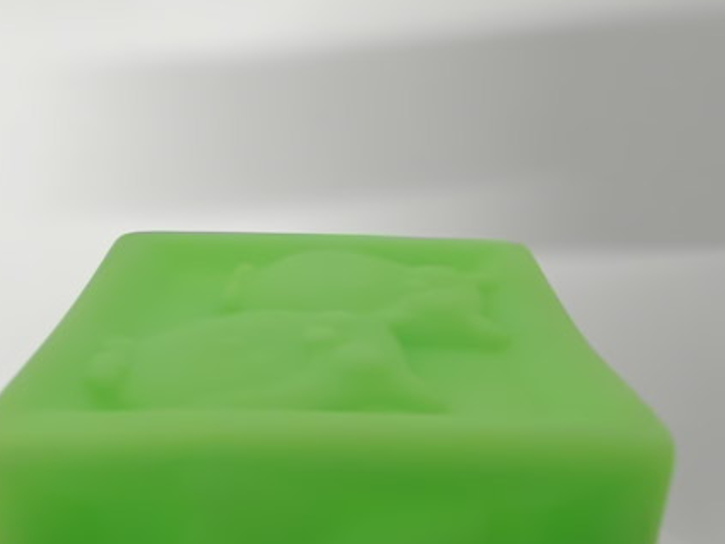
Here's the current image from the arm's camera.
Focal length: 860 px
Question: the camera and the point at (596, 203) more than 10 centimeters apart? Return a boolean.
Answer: True

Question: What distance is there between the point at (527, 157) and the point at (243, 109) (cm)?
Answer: 7.9 centimeters

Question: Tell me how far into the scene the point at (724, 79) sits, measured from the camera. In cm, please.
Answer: 23.4 centimeters

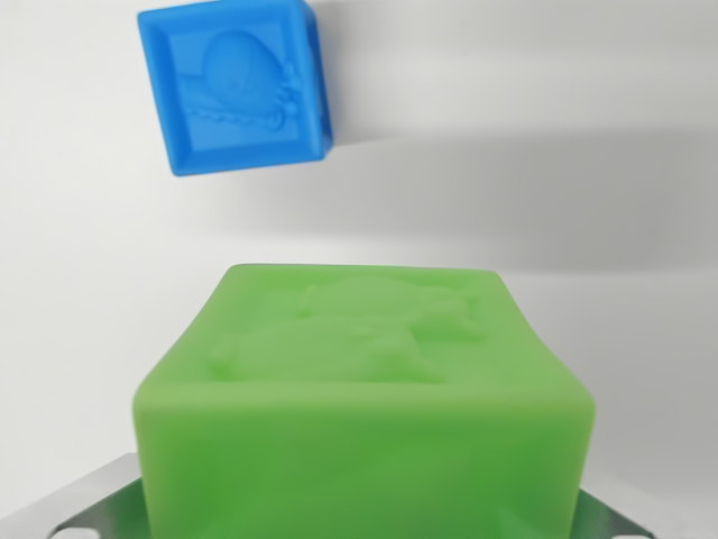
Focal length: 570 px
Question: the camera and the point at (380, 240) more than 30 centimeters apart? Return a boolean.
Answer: False

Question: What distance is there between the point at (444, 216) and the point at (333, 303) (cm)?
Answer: 16.9 centimeters

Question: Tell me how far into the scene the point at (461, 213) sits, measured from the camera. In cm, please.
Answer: 25.3 centimeters

